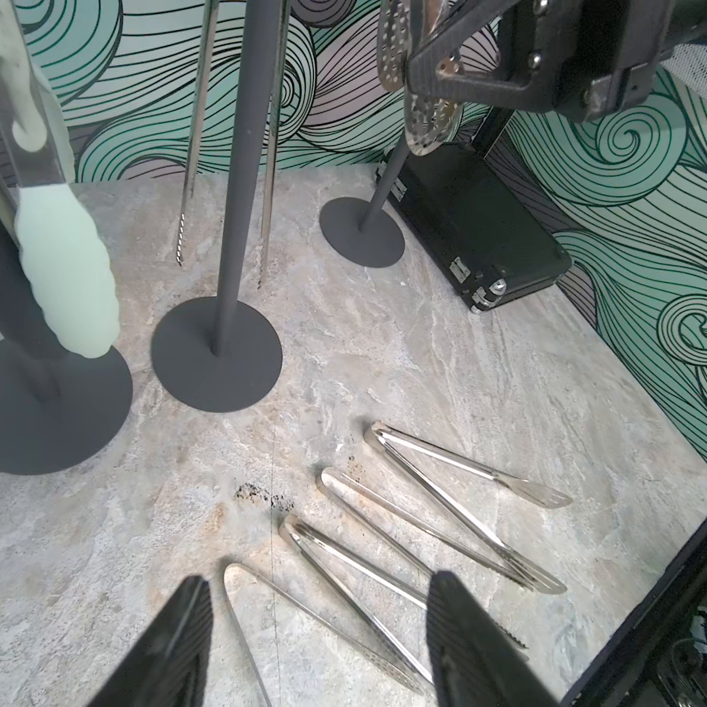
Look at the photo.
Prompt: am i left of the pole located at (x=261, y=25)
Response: No

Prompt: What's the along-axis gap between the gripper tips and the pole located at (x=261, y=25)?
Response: About 17.9 centimetres

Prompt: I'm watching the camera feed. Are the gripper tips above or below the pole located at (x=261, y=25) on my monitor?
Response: Below

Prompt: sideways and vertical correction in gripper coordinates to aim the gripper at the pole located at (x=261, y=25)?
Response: 2.8 centimetres to the left and 13.7 centimetres up

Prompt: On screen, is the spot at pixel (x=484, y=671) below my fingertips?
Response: Yes

